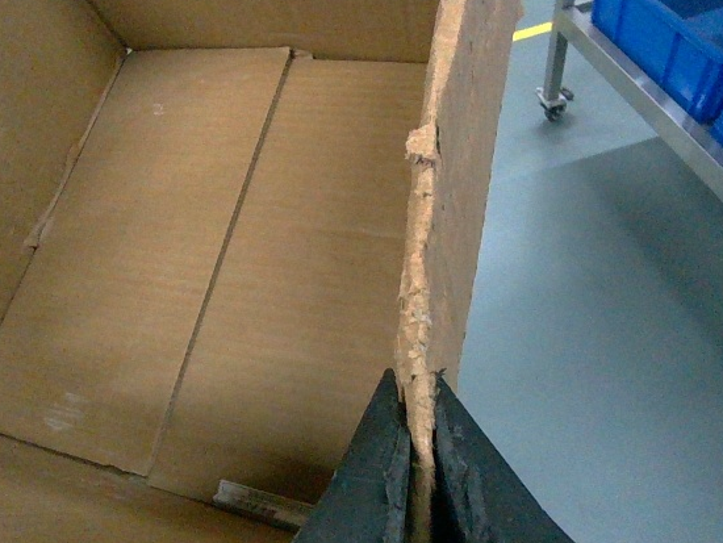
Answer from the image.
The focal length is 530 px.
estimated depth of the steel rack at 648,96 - 106 cm
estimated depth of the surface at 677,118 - 102 cm
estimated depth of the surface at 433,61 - 10 cm
